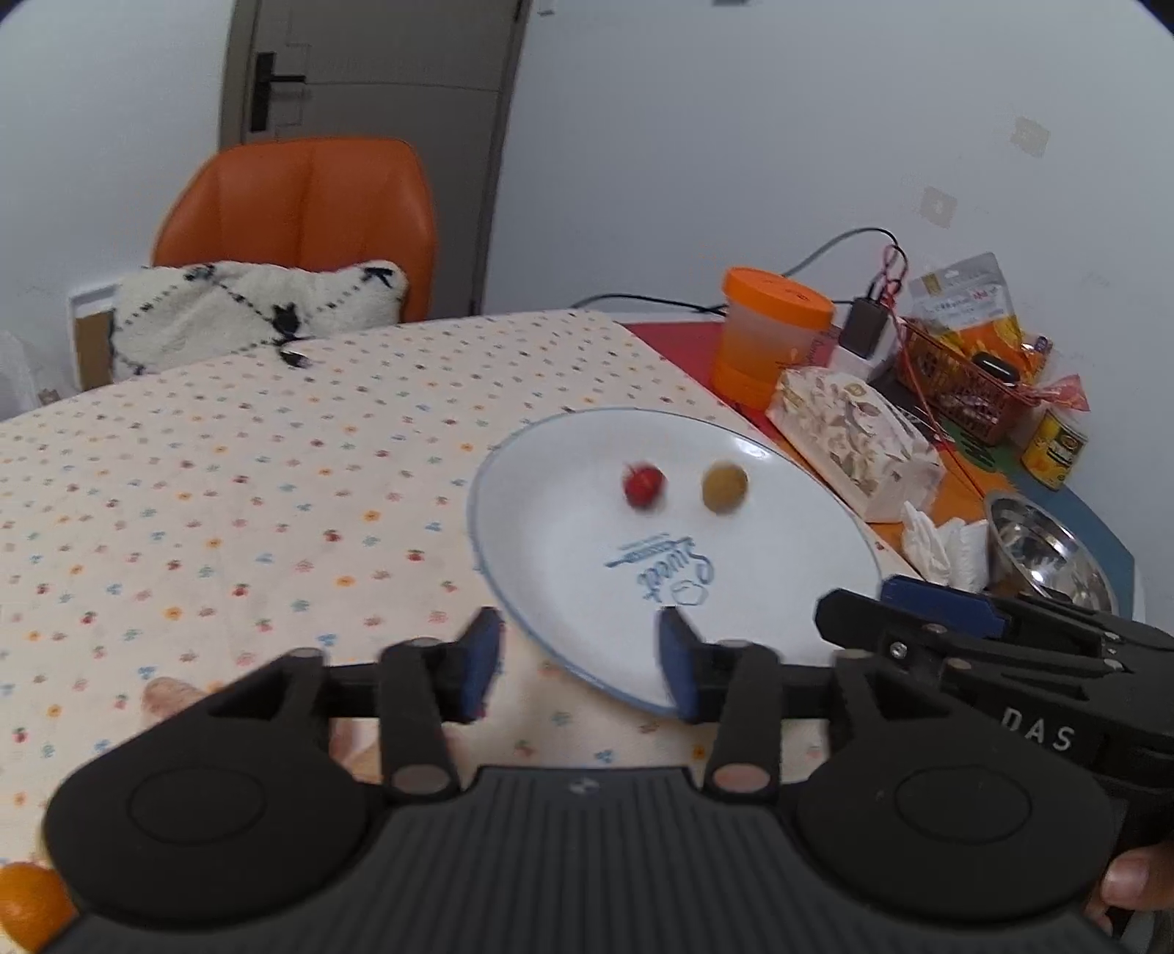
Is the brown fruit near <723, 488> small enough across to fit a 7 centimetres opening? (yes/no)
Yes.

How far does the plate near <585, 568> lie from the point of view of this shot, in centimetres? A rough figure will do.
Somewhere near 26 centimetres.

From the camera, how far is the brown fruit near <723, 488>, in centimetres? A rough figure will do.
30 centimetres from the camera.

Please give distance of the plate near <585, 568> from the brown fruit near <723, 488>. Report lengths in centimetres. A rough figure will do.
The distance is about 10 centimetres.

